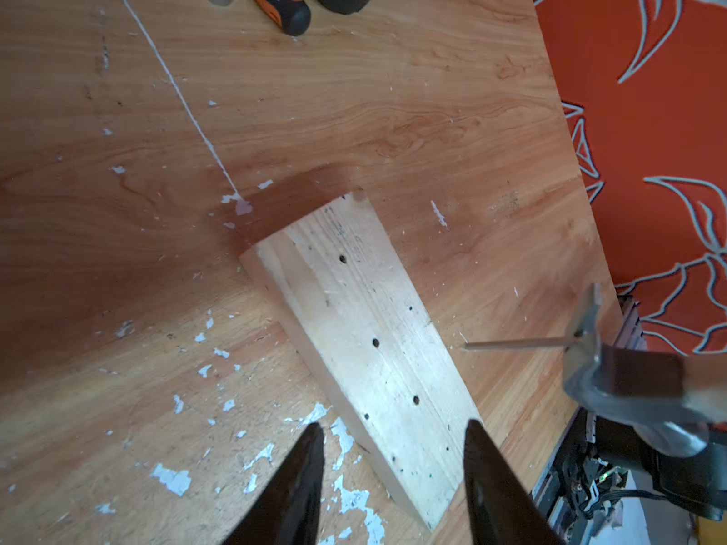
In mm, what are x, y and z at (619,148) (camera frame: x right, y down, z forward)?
(464, -210, 502)

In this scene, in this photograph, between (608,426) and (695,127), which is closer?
(608,426)

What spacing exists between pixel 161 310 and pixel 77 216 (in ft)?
0.177

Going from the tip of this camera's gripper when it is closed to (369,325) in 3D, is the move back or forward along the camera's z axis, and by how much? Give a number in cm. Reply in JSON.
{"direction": "forward", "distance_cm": 9.1}

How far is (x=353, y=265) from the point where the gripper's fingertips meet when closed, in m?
0.106

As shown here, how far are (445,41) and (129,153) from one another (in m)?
0.319

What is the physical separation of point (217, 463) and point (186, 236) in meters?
0.117

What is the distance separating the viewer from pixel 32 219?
0.151 meters

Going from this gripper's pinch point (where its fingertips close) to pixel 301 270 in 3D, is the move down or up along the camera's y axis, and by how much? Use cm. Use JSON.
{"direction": "up", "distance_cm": 4.9}

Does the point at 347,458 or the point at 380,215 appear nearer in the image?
the point at 347,458

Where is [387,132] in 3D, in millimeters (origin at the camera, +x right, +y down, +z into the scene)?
(23, -116, 266)

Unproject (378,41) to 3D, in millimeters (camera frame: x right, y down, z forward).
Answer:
(14, -196, 271)

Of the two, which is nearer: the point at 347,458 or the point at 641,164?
the point at 347,458

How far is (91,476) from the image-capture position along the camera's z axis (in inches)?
5.97

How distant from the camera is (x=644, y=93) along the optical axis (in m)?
0.452

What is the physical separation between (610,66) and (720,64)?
0.140 meters

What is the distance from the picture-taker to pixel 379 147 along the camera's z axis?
10.18 inches

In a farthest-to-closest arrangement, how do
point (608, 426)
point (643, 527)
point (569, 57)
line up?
point (569, 57) → point (643, 527) → point (608, 426)

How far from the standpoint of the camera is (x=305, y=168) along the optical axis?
22.1 centimetres

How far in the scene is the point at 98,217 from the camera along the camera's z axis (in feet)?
0.531

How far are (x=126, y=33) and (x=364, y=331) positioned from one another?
201mm

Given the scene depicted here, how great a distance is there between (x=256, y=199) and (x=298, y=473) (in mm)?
162

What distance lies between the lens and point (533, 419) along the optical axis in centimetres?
33.1

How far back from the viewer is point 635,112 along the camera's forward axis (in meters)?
0.469

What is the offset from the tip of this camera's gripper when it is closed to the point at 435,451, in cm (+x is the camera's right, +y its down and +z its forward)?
(3.9, 6.4, 10.7)

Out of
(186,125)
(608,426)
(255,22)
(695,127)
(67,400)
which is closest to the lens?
(67,400)

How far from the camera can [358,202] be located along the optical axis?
0.193 metres
